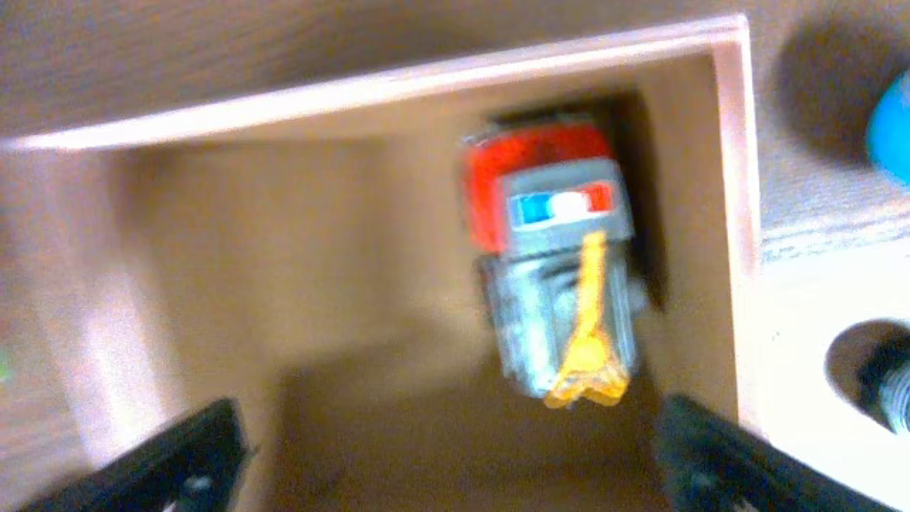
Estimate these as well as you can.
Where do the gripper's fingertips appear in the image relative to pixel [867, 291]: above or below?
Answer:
below
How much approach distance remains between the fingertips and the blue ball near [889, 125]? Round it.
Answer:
~0.13 meters
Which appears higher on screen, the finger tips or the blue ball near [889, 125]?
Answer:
the blue ball near [889, 125]
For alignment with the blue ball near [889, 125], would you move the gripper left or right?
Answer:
right
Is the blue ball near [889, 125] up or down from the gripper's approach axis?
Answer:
up
